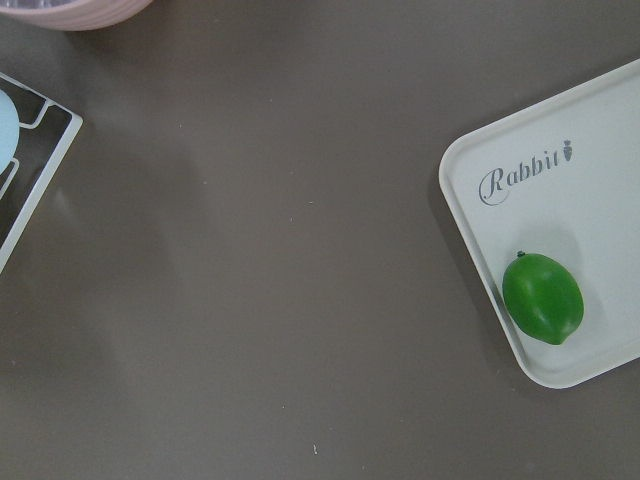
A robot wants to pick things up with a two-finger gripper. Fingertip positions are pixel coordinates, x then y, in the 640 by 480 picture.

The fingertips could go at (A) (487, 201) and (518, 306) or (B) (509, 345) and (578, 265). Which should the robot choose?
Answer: B

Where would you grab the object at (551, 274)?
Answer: [[518, 348], [546, 243]]

